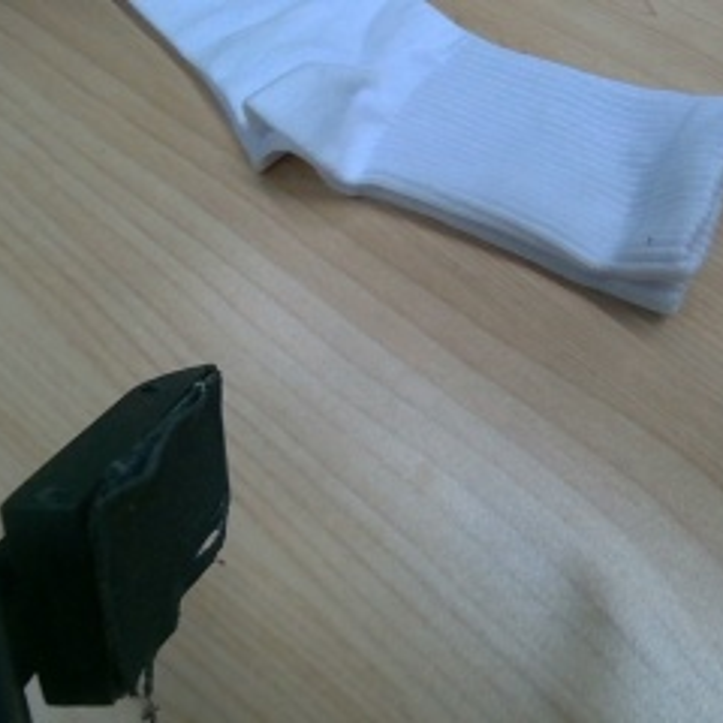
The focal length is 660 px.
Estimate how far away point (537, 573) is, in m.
0.149
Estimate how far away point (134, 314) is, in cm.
18.3
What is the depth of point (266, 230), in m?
0.197
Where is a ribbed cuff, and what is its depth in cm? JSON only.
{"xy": [546, 149], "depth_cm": 19.8}
